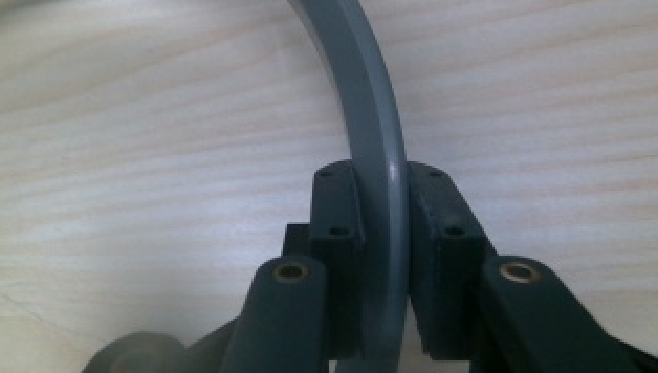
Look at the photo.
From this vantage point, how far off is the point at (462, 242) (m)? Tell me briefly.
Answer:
The point at (462, 242) sits about 0.074 meters away.
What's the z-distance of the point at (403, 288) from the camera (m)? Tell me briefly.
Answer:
0.090 meters, roughly.
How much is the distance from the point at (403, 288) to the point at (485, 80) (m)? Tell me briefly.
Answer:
The distance is about 0.087 meters.
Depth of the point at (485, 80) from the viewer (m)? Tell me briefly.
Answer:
It's 0.147 meters away.
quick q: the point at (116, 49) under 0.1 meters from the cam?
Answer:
No
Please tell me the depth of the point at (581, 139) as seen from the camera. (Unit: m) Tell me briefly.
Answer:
0.136 meters from the camera.
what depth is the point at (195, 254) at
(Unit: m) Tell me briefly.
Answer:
Estimated at 0.147 meters.
